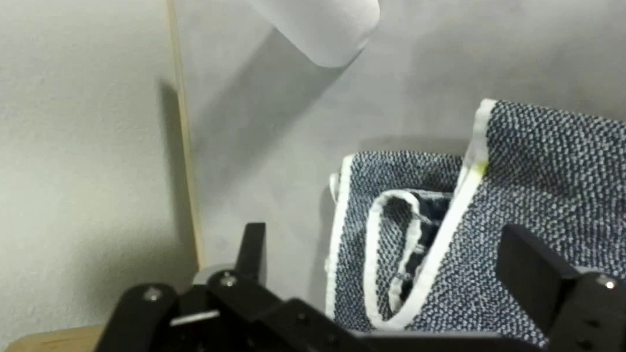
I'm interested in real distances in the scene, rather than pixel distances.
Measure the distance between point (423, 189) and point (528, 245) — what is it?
0.171m

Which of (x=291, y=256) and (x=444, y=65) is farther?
(x=291, y=256)

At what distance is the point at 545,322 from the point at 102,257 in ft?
1.551

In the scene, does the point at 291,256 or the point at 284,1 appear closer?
the point at 284,1

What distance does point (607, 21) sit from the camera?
0.981 feet

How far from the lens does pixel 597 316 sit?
94mm

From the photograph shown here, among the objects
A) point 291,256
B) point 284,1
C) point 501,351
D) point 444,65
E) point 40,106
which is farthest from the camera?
point 40,106

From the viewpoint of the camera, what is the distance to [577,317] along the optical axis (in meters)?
0.093

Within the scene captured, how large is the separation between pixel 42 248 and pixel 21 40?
24.5 centimetres

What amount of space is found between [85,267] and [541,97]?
1.548 feet

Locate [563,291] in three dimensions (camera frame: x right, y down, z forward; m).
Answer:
(0.072, 0.033, 0.124)

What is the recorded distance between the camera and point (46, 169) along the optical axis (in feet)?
1.571

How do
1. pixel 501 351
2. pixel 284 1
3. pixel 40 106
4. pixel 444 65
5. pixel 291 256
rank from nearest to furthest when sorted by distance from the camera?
pixel 501 351 < pixel 284 1 < pixel 444 65 < pixel 291 256 < pixel 40 106

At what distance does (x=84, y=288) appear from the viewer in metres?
0.460

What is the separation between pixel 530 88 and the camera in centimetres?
31.1

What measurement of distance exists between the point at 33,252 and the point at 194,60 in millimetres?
264

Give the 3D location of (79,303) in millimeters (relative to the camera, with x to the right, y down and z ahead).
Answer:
(-252, 138, 453)

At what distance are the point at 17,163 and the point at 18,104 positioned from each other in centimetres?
7.0

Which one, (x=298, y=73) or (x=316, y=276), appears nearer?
(x=316, y=276)

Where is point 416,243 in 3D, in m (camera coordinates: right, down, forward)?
(0.074, 0.048, 0.306)

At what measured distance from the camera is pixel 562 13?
309mm

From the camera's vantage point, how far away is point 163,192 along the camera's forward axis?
0.558m

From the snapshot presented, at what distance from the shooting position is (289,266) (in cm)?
36.4
